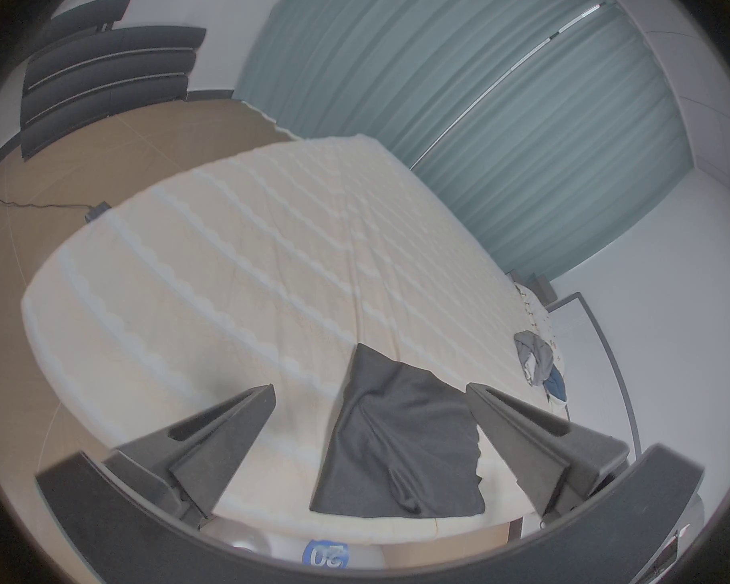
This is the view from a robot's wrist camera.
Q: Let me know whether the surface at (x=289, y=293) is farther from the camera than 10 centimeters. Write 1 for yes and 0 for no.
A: 1
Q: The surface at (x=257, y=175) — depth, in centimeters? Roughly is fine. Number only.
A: 32
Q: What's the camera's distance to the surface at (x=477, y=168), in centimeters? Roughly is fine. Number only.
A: 121
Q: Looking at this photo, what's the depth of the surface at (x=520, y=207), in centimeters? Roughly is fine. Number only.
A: 128
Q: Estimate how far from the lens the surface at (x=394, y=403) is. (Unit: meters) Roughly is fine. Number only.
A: 0.25
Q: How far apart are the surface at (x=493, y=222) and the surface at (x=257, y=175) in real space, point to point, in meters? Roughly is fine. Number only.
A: 1.67
